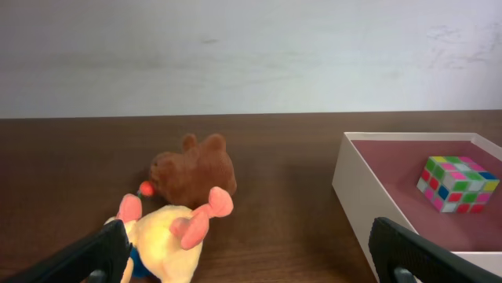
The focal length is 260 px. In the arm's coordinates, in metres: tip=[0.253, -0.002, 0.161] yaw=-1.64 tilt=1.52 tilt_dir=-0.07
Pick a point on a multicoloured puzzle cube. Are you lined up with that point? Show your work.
Multicoloured puzzle cube: at (457, 185)
Spot straight below the gripper: below the image
Error right in the image ≈ 0.265 m
Error up in the image ≈ 0.187 m
Image right, in the arm's axes = (cos(yaw), sin(yaw)) = (cos(-1.64), sin(-1.64)) = (-0.069, -0.998)
Image up, in the arm's axes = (-sin(yaw), cos(yaw)) = (0.998, -0.069)
Move = error right × image right + error up × image up = 0.265 × (-0.069, -0.998) + 0.187 × (0.998, -0.069) = (0.168, -0.277) m
Goal = tip + move = (0.253, -0.002) + (0.168, -0.277) = (0.421, -0.279) m
Length of the move = √(0.168² + (-0.277)²) = 0.324 m
Lined up (within 0.02 m)? 0.324 ≥ 0.02, so no
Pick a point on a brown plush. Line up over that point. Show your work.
Brown plush: at (196, 170)
Spot straight below the gripper: below the image
Error right in the image ≈ -0.067 m
Error up in the image ≈ 0.199 m
Image right, in the arm's axes = (cos(yaw), sin(yaw)) = (cos(-1.64), sin(-1.64)) = (-0.069, -0.998)
Image up, in the arm's axes = (-sin(yaw), cos(yaw)) = (0.998, -0.069)
Move = error right × image right + error up × image up = -0.067 × (-0.069, -0.998) + 0.199 × (0.998, -0.069) = (0.203, 0.053) m
Goal = tip + move = (0.253, -0.002) + (0.203, 0.053) = (0.456, 0.051) m
Length of the move = √(0.203² + 0.053²) = 0.210 m
Lined up already (within 0.02 m)? 0.210 ≥ 0.02, so no
